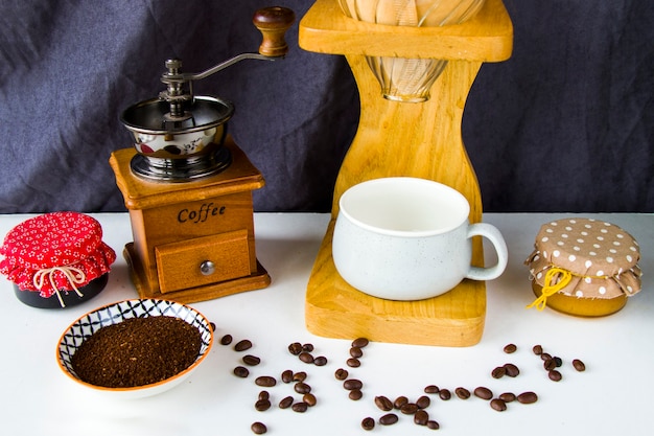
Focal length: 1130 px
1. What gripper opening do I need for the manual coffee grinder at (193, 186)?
10.7 cm
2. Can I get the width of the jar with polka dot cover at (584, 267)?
8.3 cm
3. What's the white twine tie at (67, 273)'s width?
3.8 cm
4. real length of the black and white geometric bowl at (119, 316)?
11.1 cm
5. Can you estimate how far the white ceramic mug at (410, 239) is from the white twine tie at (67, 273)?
25.2 cm
